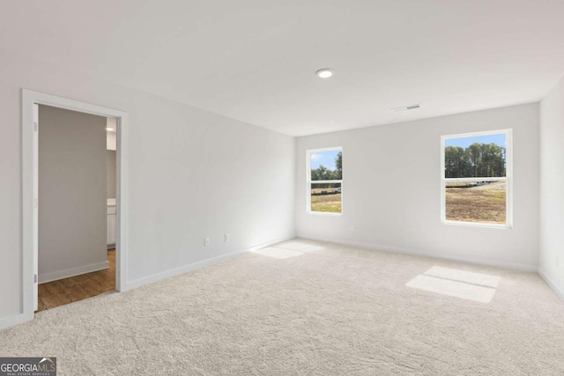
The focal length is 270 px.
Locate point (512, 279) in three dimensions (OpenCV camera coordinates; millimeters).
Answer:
(3086, 1227, 3584)

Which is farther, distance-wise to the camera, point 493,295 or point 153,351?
point 493,295

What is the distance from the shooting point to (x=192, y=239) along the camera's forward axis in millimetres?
4008

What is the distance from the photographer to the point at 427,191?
472 centimetres

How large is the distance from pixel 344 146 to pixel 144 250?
4.19 metres

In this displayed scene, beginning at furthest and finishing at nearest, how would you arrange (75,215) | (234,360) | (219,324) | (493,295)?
(75,215) → (493,295) → (219,324) → (234,360)

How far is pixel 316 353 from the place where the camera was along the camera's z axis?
2.01m

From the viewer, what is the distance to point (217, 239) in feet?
14.5

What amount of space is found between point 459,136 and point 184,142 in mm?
4441

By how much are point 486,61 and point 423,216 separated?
9.38ft

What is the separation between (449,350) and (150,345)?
2.32 m

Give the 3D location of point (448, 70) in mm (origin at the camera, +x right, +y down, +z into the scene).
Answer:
(1729, -1214, 2771)

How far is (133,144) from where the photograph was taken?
10.8 ft

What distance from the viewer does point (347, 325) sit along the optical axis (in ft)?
7.93

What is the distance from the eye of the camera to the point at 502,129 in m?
4.07

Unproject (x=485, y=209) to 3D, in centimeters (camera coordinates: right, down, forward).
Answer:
(329, 34, 434)

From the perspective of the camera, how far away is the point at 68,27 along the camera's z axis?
2.01m

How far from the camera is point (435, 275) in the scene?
375 cm

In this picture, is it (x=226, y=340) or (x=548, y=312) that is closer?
(x=226, y=340)

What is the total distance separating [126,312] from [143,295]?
41cm

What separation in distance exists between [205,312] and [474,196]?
4434 millimetres

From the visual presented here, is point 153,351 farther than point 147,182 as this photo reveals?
No

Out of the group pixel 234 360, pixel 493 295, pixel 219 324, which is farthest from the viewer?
pixel 493 295
